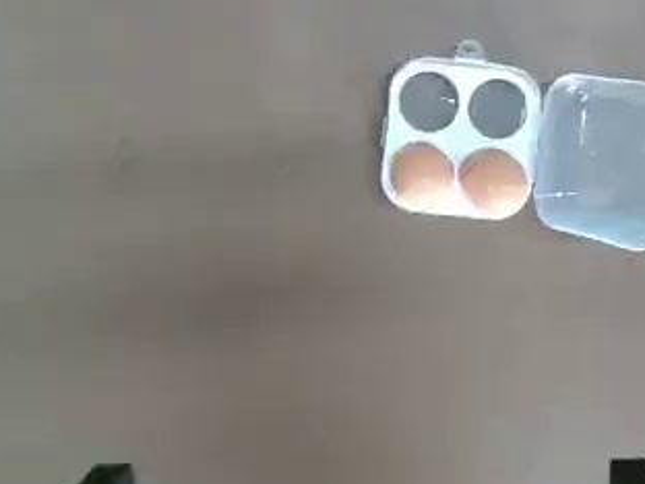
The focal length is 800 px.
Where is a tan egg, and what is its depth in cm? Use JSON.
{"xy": [493, 176], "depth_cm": 53.0}
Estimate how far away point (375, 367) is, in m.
0.60
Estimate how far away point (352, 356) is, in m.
0.59
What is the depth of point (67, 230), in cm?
57.9
